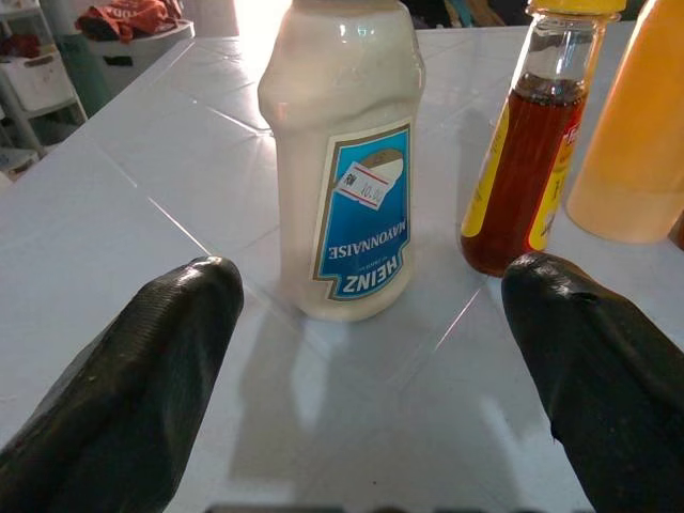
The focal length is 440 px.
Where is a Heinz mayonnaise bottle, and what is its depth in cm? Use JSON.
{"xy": [345, 160], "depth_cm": 13.6}
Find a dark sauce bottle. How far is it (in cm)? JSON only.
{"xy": [525, 160], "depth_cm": 17.4}
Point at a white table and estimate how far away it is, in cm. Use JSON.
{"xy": [129, 181], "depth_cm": 30.7}
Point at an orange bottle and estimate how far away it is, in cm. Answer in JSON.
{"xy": [635, 118], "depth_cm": 20.4}
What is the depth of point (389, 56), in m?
0.13
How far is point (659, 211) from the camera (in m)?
0.22
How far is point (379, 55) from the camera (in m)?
0.13
